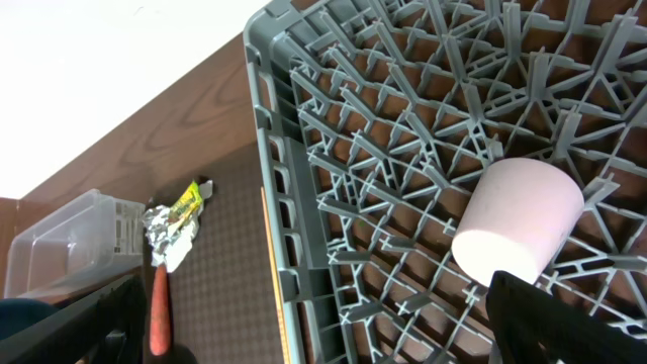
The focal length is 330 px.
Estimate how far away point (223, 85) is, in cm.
58.3
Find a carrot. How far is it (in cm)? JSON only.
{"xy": [160, 314], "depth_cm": 51.0}
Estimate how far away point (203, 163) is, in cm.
56.7
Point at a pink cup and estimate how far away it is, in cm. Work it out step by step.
Pixel: (527, 202)
Endpoints: (478, 280), (550, 164)
Apparent size = sqrt((550 - 478)^2 + (280 - 164)^2) = 137 px
Actual size: about 10.3 cm
Distance from the camera = focal length * actual size / apparent size = 330 * 10.3 / 137 = 24.8 cm
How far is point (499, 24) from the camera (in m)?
0.344
